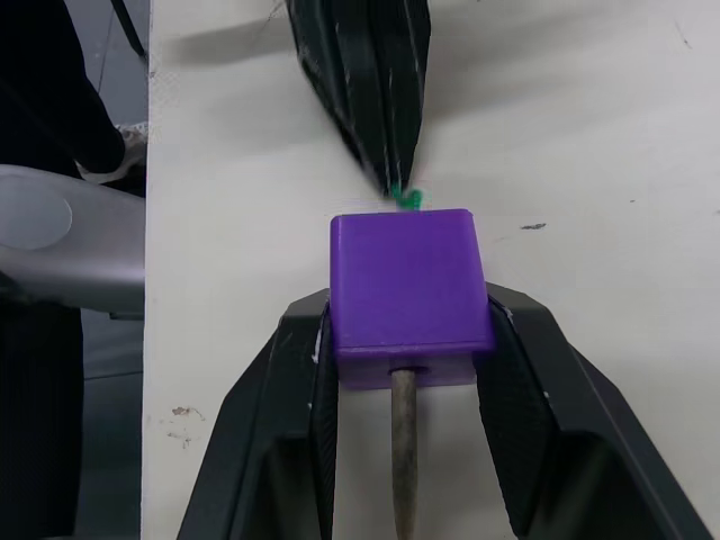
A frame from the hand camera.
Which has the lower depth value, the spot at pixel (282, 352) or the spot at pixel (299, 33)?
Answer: the spot at pixel (282, 352)
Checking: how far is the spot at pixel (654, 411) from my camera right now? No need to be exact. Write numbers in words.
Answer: nine centimetres
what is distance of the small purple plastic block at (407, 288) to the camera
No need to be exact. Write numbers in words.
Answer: eight centimetres
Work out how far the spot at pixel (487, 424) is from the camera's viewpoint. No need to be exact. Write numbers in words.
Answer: eight centimetres
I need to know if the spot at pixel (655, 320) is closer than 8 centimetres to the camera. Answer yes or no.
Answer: no
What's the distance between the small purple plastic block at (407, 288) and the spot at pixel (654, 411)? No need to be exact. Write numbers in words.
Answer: six centimetres
